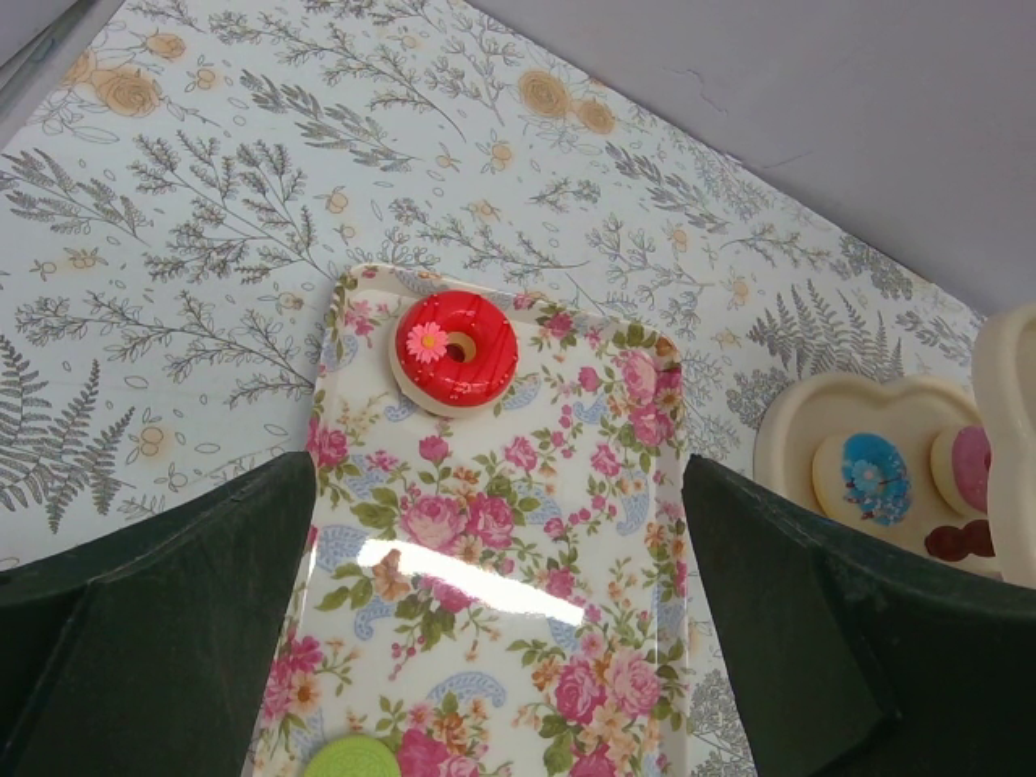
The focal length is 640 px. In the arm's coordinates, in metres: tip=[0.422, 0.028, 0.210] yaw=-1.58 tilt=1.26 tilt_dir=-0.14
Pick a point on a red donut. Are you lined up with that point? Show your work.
Red donut: at (455, 343)
Where the gripper would land if it went straight down: (361, 554)
Offset right in the picture ≈ 0.035 m
Offset up in the picture ≈ 0.106 m
Picture right, in the arm's axes = (cos(yaw), sin(yaw)) = (cos(-1.58), sin(-1.58)) = (-0.009, -1.000)
Picture up, in the arm's axes = (-sin(yaw), cos(yaw)) = (1.000, -0.009)
Move = offset right * picture right + offset up * picture up = 0.035 * (-0.009, -1.000) + 0.106 * (1.000, -0.009) = (0.106, -0.036) m
Goal = tip + move = (0.422, 0.028) + (0.106, -0.036) = (0.528, -0.008) m
Distance to move = sqrt(0.106^2 + (-0.036)^2) = 0.112 m
Lined up (within 0.02 m)? 0.112 >= 0.02, so no
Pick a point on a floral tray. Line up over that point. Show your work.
Floral tray: at (488, 622)
Where the gripper would land if it went straight down: (361, 554)
Offset right in the picture ≈ 0.066 m
Offset up in the picture ≈ -0.030 m
Picture right, in the arm's axes = (cos(yaw), sin(yaw)) = (cos(-1.58), sin(-1.58)) = (-0.009, -1.000)
Picture up, in the arm's axes = (-sin(yaw), cos(yaw)) = (1.000, -0.009)
Move = offset right * picture right + offset up * picture up = 0.066 * (-0.009, -1.000) + (-0.030) * (1.000, -0.009) = (-0.031, -0.066) m
Goal = tip + move = (0.422, 0.028) + (-0.031, -0.066) = (0.391, -0.038) m
Distance to move = sqrt((-0.031)^2 + (-0.066)^2) = 0.073 m
Lined up before the move (within 0.02 m)? 0.073 >= 0.02, so no
